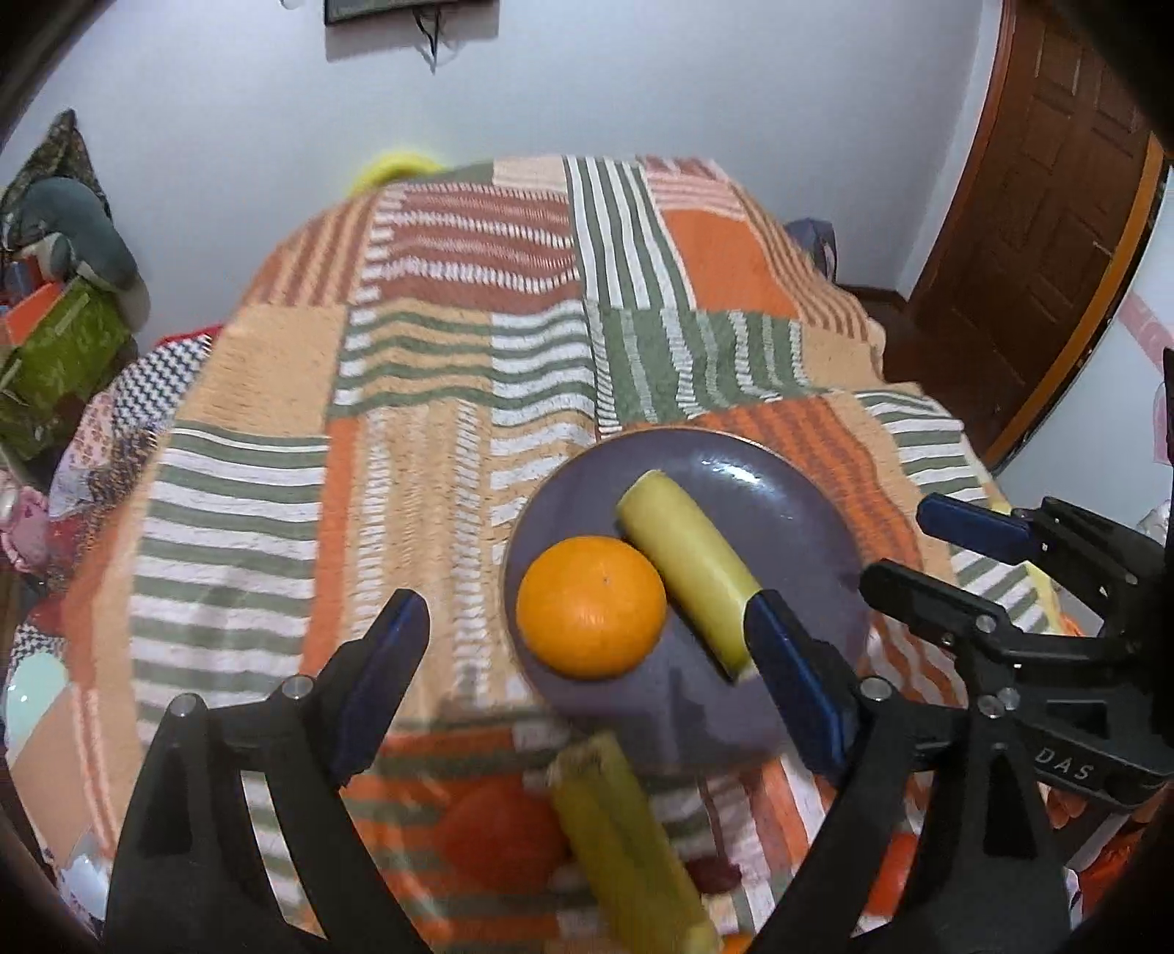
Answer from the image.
Is the small orange fruit at 593,604 too wide for gripper fingers that max out at 1 in?
[1] Yes
[2] No
Answer:
[1]
From the small orange fruit at 593,604, in which camera directions and by how much does the purple plate at 674,713 lie? Left/right, up/down, forward/back please.
[1] left: 1 in, then up: 2 in, then forward: 0 in
[2] left: 1 in, then down: 2 in, then forward: 0 in
[3] right: 1 in, then up: 2 in, then forward: 0 in
[4] right: 1 in, then down: 2 in, then forward: 0 in
Answer:
[4]
